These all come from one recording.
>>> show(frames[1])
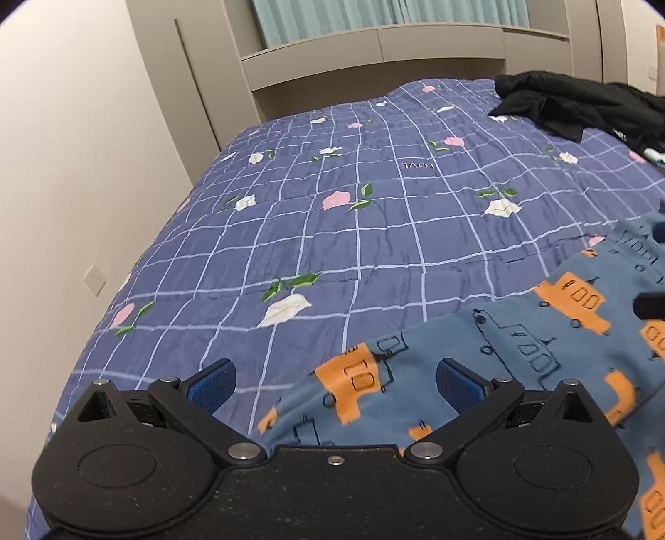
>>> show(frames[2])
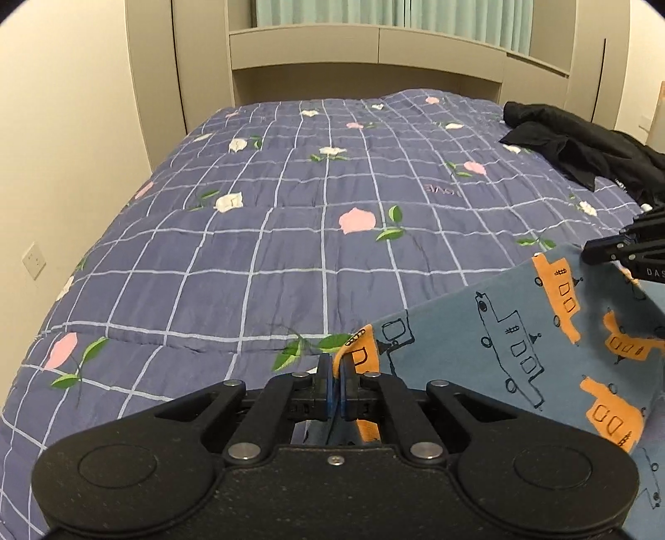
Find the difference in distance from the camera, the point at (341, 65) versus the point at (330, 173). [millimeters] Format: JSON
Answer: {"answer_mm": 818}
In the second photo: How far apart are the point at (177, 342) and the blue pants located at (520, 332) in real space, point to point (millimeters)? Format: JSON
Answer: {"answer_mm": 270}
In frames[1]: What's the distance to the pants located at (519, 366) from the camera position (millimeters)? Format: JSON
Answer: {"answer_mm": 187}
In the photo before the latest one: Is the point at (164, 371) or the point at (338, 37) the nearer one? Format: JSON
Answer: {"answer": "point at (164, 371)"}
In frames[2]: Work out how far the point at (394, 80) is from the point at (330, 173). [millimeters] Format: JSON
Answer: {"answer_mm": 1262}
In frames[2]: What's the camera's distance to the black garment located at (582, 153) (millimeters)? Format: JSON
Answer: {"answer_mm": 477}
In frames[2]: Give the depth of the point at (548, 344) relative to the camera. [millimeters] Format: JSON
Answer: {"answer_mm": 206}
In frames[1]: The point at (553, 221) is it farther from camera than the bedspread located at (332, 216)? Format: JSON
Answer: {"answer": false}
